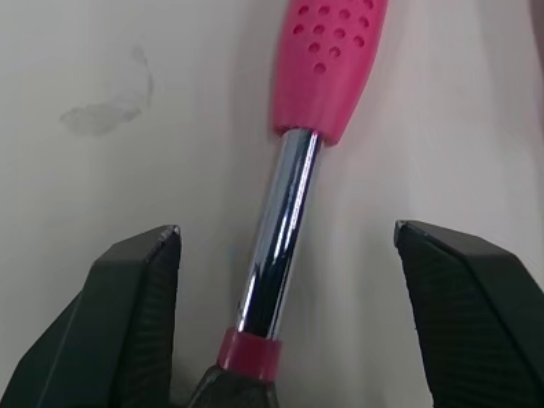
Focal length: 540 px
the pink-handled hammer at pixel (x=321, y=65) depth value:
0.12 m
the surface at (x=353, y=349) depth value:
0.11 m
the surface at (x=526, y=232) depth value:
0.12 m
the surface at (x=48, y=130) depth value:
0.12 m
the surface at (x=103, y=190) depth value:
0.12 m
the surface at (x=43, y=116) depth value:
0.12 m
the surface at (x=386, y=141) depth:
0.12 m
